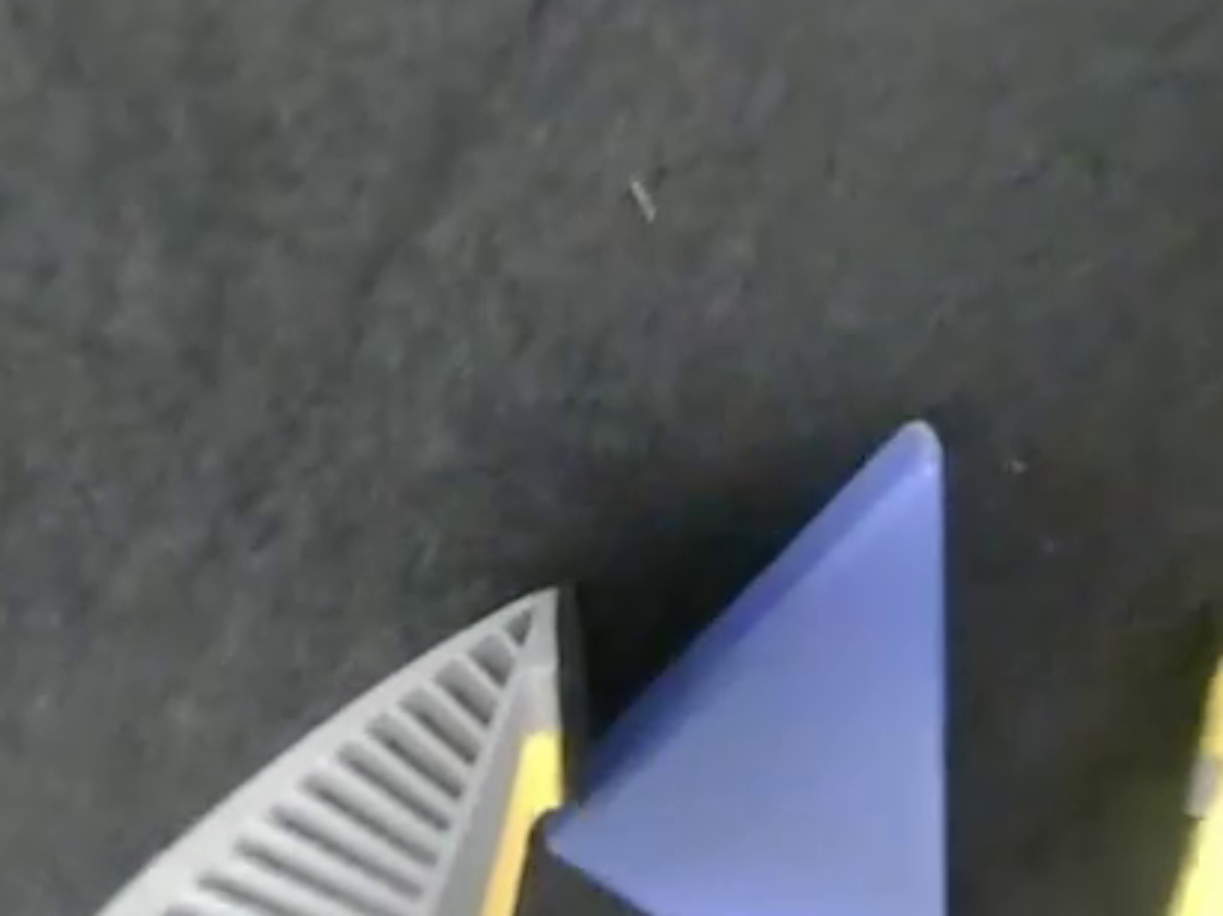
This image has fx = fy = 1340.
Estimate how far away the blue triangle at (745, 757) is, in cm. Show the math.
True span ≈ 3.0 cm
Opposite edges: (592, 757), (944, 757)
Span in the image = 944 - 592 = 352 px
Distance from the camera = focal length × true span / span in the image = 1340 × 3.0 / 352 = 11.4 cm
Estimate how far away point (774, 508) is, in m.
0.114
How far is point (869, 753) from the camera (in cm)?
11.2
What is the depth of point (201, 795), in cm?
12.3
